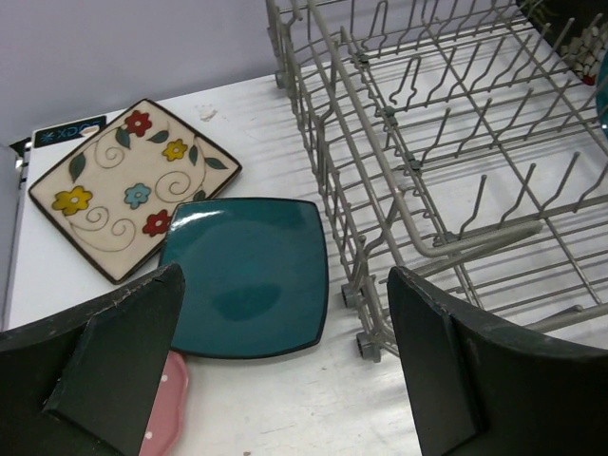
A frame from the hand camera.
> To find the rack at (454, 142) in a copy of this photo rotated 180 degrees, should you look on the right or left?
left
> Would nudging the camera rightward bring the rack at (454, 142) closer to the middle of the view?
yes
